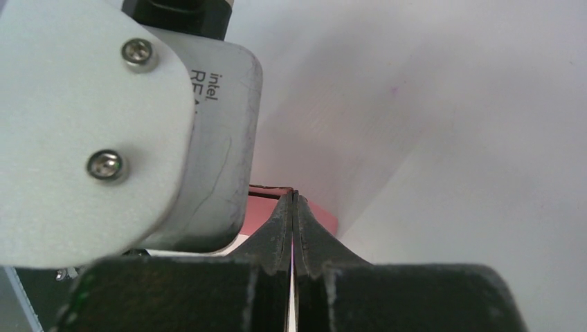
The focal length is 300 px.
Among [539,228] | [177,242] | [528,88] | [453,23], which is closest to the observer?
[177,242]

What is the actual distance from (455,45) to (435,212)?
14.7 cm

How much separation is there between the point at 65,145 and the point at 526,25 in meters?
0.320

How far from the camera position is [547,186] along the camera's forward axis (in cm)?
20.5

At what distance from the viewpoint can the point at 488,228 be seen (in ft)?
0.682

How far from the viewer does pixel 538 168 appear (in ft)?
0.688

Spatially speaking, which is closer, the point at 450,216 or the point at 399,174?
the point at 450,216

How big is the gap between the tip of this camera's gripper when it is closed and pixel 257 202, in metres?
0.024

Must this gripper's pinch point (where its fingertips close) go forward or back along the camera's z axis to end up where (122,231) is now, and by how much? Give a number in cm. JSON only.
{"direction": "back", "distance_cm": 7.9}

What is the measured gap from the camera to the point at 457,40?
0.258 metres

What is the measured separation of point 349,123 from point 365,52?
0.244 feet

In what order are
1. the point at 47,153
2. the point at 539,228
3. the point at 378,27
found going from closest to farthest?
the point at 47,153 → the point at 539,228 → the point at 378,27

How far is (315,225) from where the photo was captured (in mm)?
102

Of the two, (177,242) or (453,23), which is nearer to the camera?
(177,242)

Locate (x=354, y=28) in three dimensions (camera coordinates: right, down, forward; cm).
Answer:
(5.8, -13.6, 29.3)

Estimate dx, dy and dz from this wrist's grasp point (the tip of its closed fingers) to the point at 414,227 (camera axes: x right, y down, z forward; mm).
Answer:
(90, 29, 73)

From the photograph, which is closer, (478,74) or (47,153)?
(47,153)

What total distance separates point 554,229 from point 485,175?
5.3cm

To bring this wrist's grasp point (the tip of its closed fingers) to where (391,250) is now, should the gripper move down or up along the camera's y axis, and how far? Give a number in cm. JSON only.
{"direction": "down", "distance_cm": 4.6}

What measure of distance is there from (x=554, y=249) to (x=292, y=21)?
300 mm

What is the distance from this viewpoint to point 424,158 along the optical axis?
0.236m

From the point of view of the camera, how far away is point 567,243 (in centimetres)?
19.2

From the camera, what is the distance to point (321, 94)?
281 mm

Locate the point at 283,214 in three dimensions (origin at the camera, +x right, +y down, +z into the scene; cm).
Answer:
(-0.5, 1.8, 11.3)

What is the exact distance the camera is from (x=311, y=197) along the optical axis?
253 mm

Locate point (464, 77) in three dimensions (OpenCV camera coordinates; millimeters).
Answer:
(140, -74, 246)

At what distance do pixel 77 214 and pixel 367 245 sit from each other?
0.198 meters
